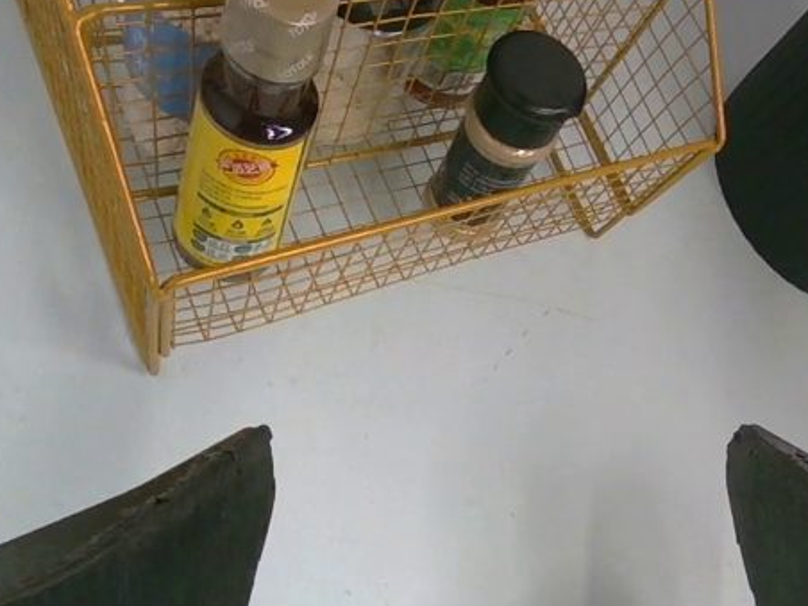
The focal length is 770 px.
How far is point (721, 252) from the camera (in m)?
0.50
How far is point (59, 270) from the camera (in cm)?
33.8
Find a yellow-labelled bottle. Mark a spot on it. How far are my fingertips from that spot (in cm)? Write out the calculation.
Where the fingertips would meet: at (499, 446), depth ≈ 14.9 cm
Yellow-labelled bottle: at (258, 95), depth ≈ 22.9 cm
Forward = object depth - fingertip depth = 22.9 - 14.9 = 8.0 cm
Right of the fingertips ≈ -7.3 cm
Down from the fingertips ≈ -9.4 cm
Distance = √(forward² + right² + down²) = √(8.0² + (-7.3)² + (-9.4)²) = 14.3 cm
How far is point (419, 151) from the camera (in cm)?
41.6
